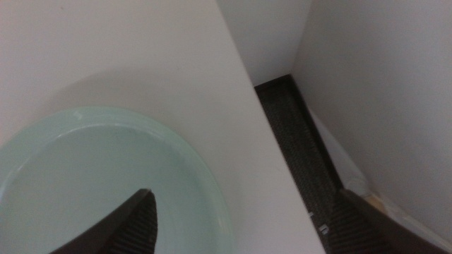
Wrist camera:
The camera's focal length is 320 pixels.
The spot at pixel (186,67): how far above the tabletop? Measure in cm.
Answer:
approximately 0.0 cm
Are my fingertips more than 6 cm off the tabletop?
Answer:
yep
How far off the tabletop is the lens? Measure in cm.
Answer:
approximately 22.2 cm
